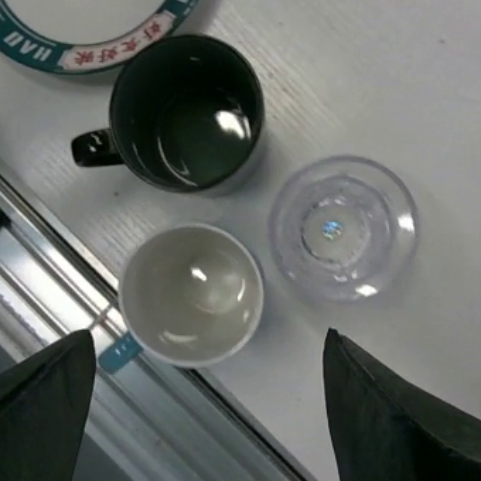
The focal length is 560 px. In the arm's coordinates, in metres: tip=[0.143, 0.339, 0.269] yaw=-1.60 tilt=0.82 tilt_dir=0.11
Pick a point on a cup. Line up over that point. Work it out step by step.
Cup: pixel (191, 285)
Going straight down, the gripper lands at: (260, 291)
Offset right in the picture ≈ -0.047 m
Offset up in the picture ≈ -0.001 m
Picture right, in the arm's axes = (cos(yaw), sin(yaw)) = (cos(-1.60), sin(-1.60)) = (-0.029, -1.000)
Picture up, in the arm's axes = (-sin(yaw), cos(yaw)) = (1.000, -0.029)
Move = offset right × picture right + offset up × picture up = -0.047 × (-0.029, -1.000) + (-0.001) × (1.000, -0.029) = (0.000, 0.047) m
Target = tip + move = (0.143, 0.339) + (0.000, 0.047) = (0.143, 0.386) m
Length of the move = √(0.000² + 0.047²) = 0.047 m
Lined up already (within 0.02 m)? 0.047 ≥ 0.02, so no
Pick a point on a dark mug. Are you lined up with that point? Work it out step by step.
Dark mug: pixel (188, 105)
Going straight down, the gripper lands at: (260, 291)
Offset right in the picture ≈ -0.059 m
Offset up in the picture ≈ 0.121 m
Picture right, in the arm's axes = (cos(yaw), sin(yaw)) = (cos(-1.60), sin(-1.60)) = (-0.029, -1.000)
Picture up, in the arm's axes = (-sin(yaw), cos(yaw)) = (1.000, -0.029)
Move = offset right × picture right + offset up × picture up = -0.059 × (-0.029, -1.000) + 0.121 × (1.000, -0.029) = (0.123, 0.055) m
Target = tip + move = (0.143, 0.339) + (0.123, 0.055) = (0.266, 0.394) m
Length of the move = √(0.123² + 0.055²) = 0.135 m
Lined up (within 0.02 m)? 0.135 ≥ 0.02, so no
